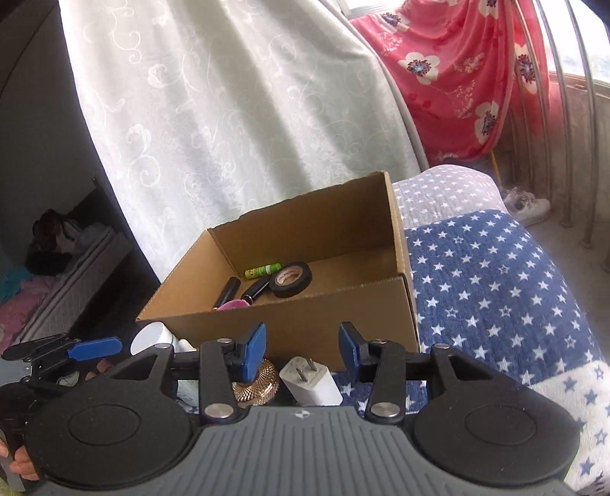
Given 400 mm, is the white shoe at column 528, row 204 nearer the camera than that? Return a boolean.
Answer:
False
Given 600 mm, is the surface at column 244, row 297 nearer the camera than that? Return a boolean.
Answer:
True
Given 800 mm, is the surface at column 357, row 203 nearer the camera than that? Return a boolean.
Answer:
True
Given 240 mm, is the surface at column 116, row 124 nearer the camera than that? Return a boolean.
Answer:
False
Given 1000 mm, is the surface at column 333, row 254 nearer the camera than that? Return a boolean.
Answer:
True
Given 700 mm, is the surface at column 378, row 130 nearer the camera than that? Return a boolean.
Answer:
False
